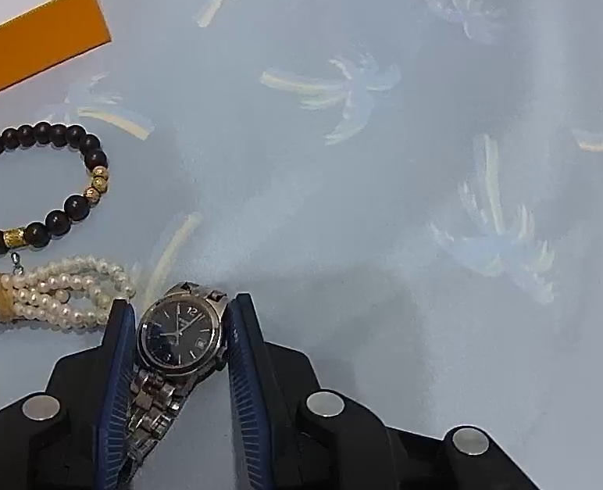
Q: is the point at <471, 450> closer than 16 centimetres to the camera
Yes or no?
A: Yes.
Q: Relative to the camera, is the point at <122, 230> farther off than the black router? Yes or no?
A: Not in this picture.
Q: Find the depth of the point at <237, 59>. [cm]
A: 18.1 centimetres.
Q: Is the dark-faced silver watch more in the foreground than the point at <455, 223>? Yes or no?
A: Yes.
